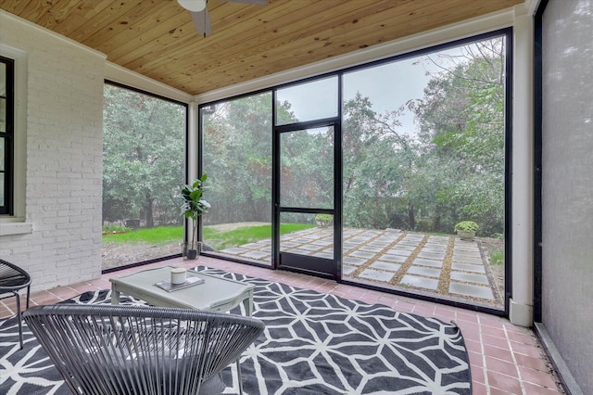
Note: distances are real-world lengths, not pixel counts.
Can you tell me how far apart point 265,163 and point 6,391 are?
3.35 metres

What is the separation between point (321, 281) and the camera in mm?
3578

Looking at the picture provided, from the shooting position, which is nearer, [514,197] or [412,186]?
[514,197]

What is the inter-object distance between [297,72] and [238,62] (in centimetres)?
80

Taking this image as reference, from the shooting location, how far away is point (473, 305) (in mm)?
2742

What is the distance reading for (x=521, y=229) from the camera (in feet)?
8.08

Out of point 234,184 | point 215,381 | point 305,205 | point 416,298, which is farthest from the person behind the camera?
point 234,184

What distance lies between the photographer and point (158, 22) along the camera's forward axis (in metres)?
2.82

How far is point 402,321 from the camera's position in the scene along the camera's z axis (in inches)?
96.3

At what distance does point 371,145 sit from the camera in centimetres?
356

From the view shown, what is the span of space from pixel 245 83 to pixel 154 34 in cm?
153

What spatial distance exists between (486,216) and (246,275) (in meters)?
2.89

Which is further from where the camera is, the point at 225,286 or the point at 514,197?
the point at 514,197

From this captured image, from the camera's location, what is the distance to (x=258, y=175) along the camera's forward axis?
433 centimetres

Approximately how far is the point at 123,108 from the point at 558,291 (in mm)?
5155

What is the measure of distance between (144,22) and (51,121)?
154 cm

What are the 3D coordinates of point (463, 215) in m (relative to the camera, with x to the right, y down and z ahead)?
(1.80, 0.19, 3.01)

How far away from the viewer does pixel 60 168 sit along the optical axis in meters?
3.20

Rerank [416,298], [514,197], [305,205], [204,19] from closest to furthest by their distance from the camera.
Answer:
[204,19] → [514,197] → [416,298] → [305,205]

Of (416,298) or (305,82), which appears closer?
(416,298)

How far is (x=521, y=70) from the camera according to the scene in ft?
8.05

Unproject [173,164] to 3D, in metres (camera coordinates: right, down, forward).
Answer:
(-2.06, -0.55, 4.70)

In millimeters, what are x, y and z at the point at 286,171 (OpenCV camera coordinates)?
(-141, -383, 4066)
